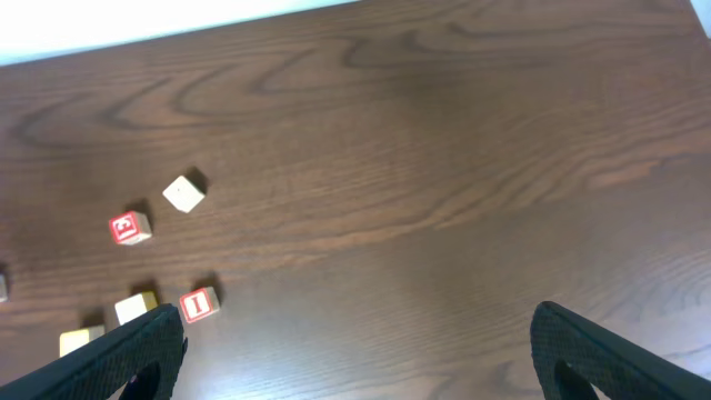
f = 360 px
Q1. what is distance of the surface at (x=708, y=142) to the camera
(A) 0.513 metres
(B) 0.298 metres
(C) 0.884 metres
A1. A

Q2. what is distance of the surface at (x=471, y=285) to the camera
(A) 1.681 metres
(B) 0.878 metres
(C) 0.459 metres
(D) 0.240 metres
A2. C

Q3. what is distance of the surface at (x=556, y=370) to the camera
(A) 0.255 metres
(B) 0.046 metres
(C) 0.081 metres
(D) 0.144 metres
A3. C

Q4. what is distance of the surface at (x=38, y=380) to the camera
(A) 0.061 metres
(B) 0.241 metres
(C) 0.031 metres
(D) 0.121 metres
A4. A

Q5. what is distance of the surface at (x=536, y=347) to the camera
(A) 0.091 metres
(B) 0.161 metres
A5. A

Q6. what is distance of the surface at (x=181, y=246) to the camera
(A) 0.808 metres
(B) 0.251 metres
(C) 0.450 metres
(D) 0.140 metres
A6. C

